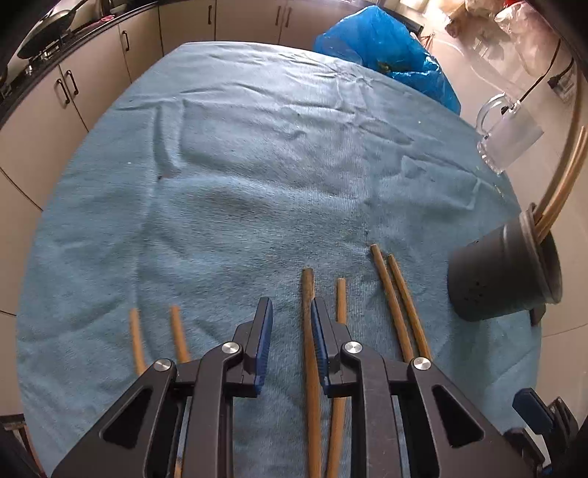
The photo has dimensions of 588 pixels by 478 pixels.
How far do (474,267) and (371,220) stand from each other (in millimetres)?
100

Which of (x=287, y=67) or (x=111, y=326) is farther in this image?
(x=287, y=67)

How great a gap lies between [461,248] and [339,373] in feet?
0.658

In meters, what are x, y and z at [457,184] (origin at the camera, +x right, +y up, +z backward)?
(0.213, 0.079, -0.224)

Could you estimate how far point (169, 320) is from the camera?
0.391ft

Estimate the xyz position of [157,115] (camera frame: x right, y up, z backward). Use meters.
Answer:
(-0.140, 0.136, -0.176)

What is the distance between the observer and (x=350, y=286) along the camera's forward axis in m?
0.151

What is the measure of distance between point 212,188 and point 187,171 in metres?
0.028

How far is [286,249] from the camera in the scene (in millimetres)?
151

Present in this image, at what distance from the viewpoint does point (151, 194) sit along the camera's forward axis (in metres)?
0.146

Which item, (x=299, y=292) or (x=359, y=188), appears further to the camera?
(x=359, y=188)

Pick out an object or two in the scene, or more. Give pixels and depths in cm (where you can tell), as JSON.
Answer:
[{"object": "blue cloth", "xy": [257, 147], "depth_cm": 17.9}, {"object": "blue plastic bag", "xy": [386, 52]}]

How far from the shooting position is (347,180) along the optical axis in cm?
18.4

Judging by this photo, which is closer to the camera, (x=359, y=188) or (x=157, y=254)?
(x=157, y=254)

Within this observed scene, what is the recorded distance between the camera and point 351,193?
18.0cm

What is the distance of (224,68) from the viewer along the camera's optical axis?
0.226 m

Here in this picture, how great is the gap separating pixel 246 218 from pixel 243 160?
54mm

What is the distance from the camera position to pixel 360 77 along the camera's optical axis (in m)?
0.278
